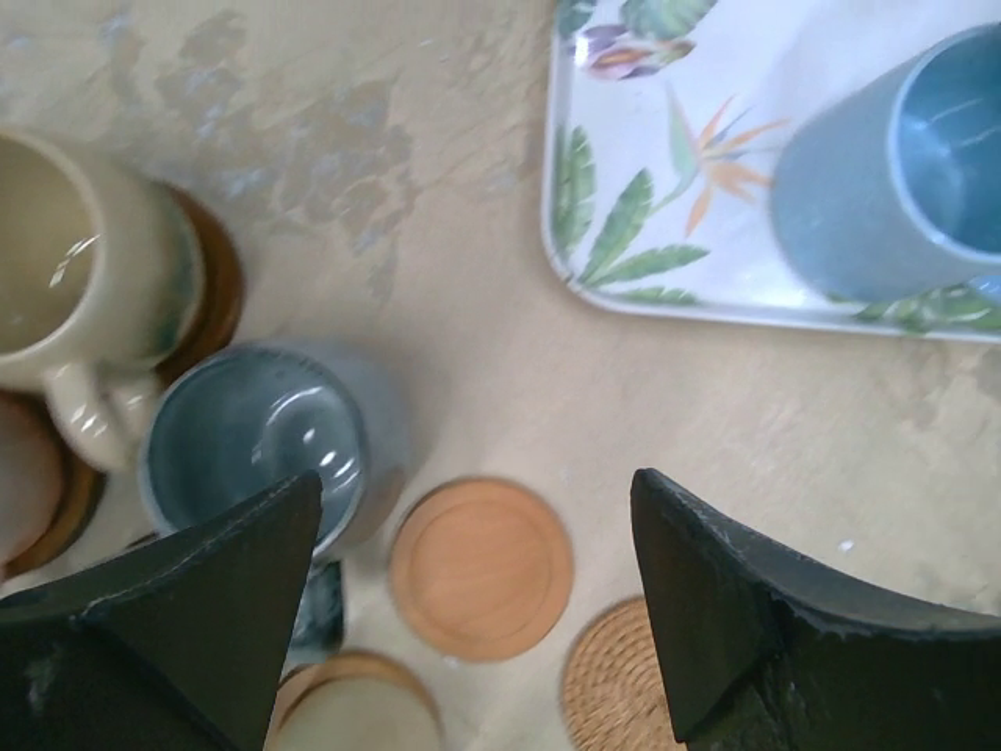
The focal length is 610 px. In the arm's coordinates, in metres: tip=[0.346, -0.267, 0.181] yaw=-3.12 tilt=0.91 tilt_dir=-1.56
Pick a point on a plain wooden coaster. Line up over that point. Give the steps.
Plain wooden coaster: pixel (480, 567)
Spot straight below the gripper: (484, 456)
Offset right in the picture ≈ -0.002 m
Offset up in the picture ≈ -0.055 m
Picture right, in the arm's axes = (cos(yaw), sin(yaw)) = (cos(-3.12), sin(-3.12)) = (-1.000, -0.022)
Picture up, in the arm's axes = (-sin(yaw), cos(yaw)) = (0.022, -1.000)
Move = offset right × picture right + offset up × picture up = -0.002 × (-1.000, -0.022) + (-0.055) × (0.022, -1.000) = (0.001, 0.055) m
Goal = tip + move = (0.346, -0.267) + (0.001, 0.055) = (0.347, -0.212) m
Distance to move = √(0.001² + 0.055²) = 0.055 m
Lined up to begin with (within 0.02 m)? 0.055 ≥ 0.02, so no
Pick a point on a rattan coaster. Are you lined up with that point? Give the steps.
Rattan coaster: pixel (613, 689)
Spot straight below the gripper: (484, 456)
Offset right in the picture ≈ 0.065 m
Offset up in the picture ≈ -0.116 m
Picture right, in the arm's axes = (cos(yaw), sin(yaw)) = (cos(-3.12), sin(-3.12)) = (-1.000, -0.022)
Picture up, in the arm's axes = (-sin(yaw), cos(yaw)) = (0.022, -1.000)
Move = offset right × picture right + offset up × picture up = 0.065 × (-1.000, -0.022) + (-0.116) × (0.022, -1.000) = (-0.068, 0.115) m
Goal = tip + move = (0.346, -0.267) + (-0.068, 0.115) = (0.278, -0.152) m
Distance to move = √((-0.068)² + 0.115²) = 0.134 m
Lined up (within 0.02 m)? 0.134 ≥ 0.02, so no
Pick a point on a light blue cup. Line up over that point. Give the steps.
Light blue cup: pixel (887, 183)
Spot straight below the gripper: (484, 456)
Offset right in the picture ≈ 0.155 m
Offset up in the picture ≈ 0.107 m
Picture right, in the arm's axes = (cos(yaw), sin(yaw)) = (cos(-3.12), sin(-3.12)) = (-1.000, -0.022)
Picture up, in the arm's axes = (-sin(yaw), cos(yaw)) = (0.022, -1.000)
Move = offset right × picture right + offset up × picture up = 0.155 × (-1.000, -0.022) + 0.107 × (0.022, -1.000) = (-0.153, -0.110) m
Goal = tip + move = (0.346, -0.267) + (-0.153, -0.110) = (0.193, -0.377) m
Distance to move = √((-0.153)² + (-0.110)²) = 0.188 m
Lined up to begin with (within 0.02 m)? 0.188 ≥ 0.02, so no
